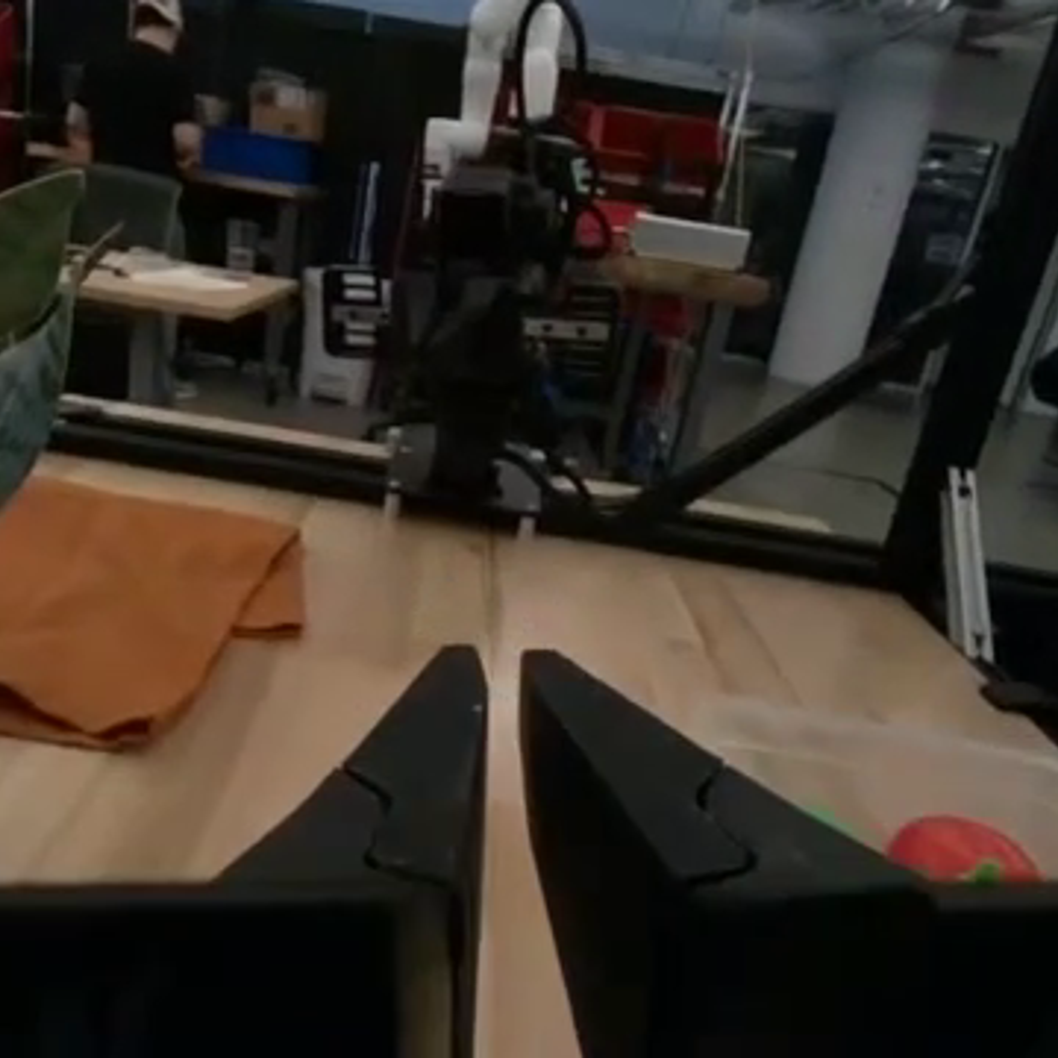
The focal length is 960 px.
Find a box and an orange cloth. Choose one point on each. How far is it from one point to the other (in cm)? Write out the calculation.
Box: at (283, 104), depth ≈ 422.5 cm
Orange cloth: at (101, 589), depth ≈ 52.6 cm
Offset in the image plane ≈ 201.5 cm
Depth offset = 422.5 − 52.6 = 369.9 cm
Total distance = √(offset in the image plane² + depth offset²) = √(201.5² + 369.9²) = 421.2 cm
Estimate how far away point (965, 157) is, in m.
4.919
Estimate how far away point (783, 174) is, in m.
4.938
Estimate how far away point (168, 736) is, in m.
0.422
